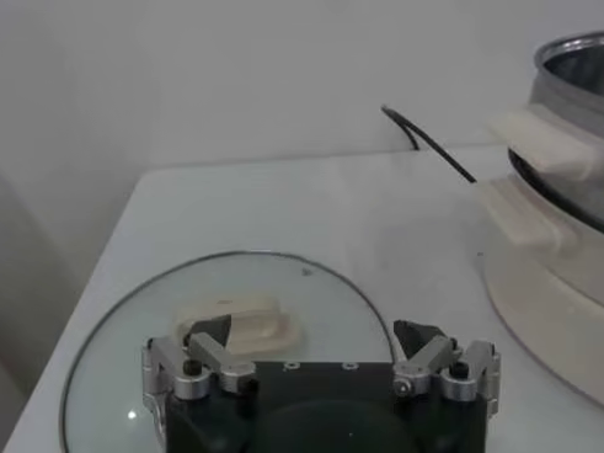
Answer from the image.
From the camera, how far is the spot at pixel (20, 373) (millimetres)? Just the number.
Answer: 890
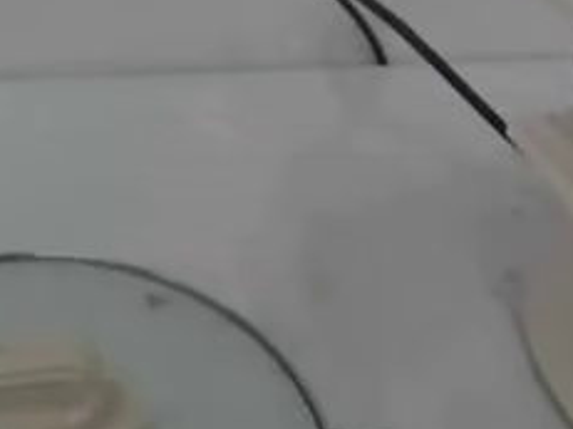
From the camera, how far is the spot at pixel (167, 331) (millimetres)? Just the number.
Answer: 401
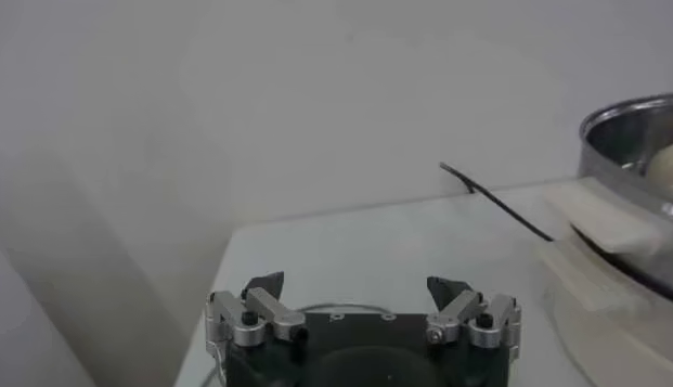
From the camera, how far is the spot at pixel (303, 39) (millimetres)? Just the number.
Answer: 528
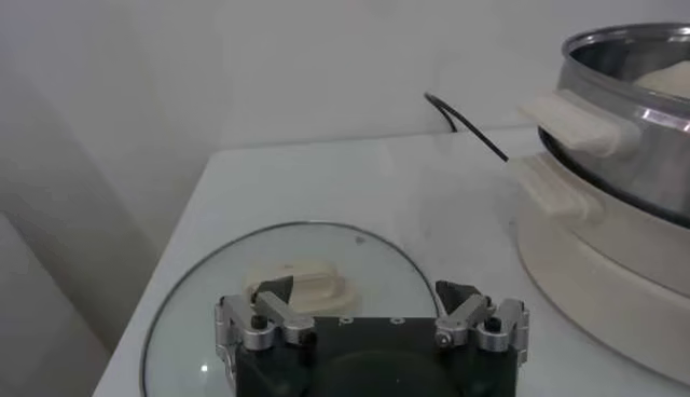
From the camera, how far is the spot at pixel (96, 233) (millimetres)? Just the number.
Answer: 722
